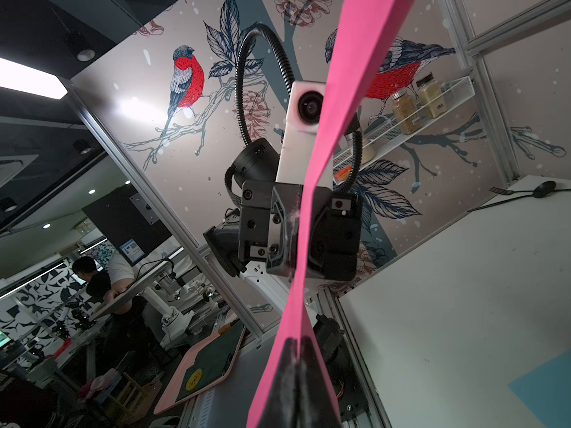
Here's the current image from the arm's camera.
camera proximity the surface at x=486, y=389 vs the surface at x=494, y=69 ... the surface at x=486, y=389
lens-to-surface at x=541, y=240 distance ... 53 centimeters
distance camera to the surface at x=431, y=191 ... 81 centimeters
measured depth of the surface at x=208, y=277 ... 80 centimeters
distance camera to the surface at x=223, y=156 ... 74 centimeters
